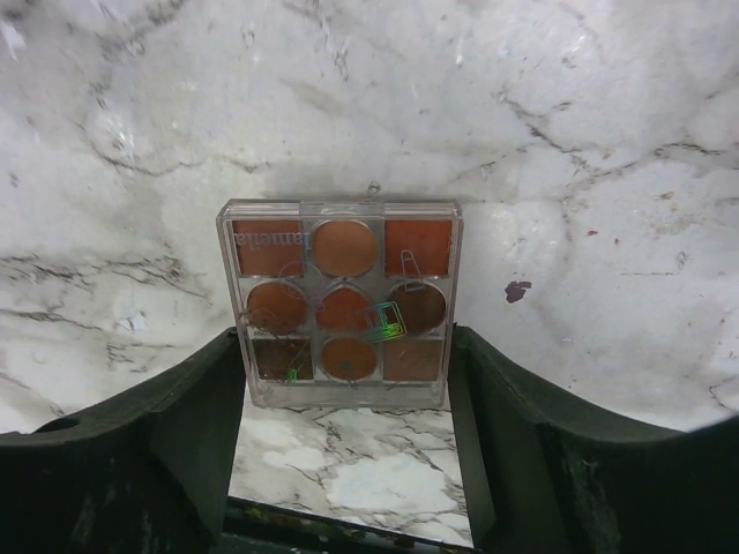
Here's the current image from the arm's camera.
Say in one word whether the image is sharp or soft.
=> Soft
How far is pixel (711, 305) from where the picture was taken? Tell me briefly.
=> Estimated at 15.5 cm.
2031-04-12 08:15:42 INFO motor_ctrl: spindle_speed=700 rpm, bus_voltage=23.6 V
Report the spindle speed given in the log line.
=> 700 rpm
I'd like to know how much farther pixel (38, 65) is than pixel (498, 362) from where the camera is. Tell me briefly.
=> 2.3 cm, approximately.
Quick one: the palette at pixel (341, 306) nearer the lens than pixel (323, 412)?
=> yes
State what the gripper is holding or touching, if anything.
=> The gripper is holding a clear plastic makeup palette between its two black fingers.
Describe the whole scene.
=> Two black gripper fingers reach in from the bottom of the view and hold a clear square case with nine brown and orange-toned pans. Behind it is a white and grey marble-patterned surface with dark veins and a few small dark reddish marks.
